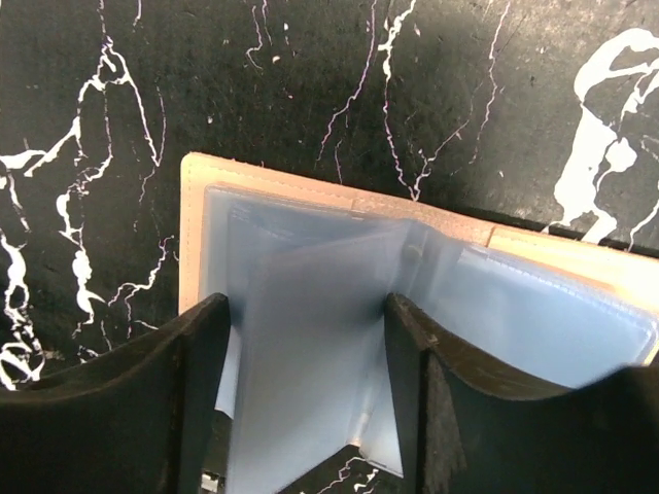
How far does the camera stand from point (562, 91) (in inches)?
4.68

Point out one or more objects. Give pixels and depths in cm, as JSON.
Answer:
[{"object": "card holder", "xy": [560, 309], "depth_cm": 13.4}, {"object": "black marbled table", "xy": [45, 103], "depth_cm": 15.5}]

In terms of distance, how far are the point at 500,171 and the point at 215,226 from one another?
3.73 inches

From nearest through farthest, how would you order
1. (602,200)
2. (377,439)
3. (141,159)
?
(602,200)
(141,159)
(377,439)

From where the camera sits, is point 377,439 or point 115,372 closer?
point 115,372

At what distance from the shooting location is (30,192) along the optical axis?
0.172 meters

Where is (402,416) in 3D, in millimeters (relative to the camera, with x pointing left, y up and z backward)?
(-19, -45, -119)

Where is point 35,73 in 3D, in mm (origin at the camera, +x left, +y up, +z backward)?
(101, 59, -152)

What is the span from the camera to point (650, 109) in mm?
116

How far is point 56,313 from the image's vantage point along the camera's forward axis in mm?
194

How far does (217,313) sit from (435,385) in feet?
0.232

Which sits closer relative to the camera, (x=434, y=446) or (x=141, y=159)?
(x=434, y=446)

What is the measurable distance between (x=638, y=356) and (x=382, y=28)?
12.4 cm

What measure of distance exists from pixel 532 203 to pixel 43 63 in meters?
0.165

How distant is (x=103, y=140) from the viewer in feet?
0.511

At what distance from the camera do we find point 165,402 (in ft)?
0.289

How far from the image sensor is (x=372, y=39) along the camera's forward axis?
0.124m

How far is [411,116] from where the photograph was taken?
0.426ft
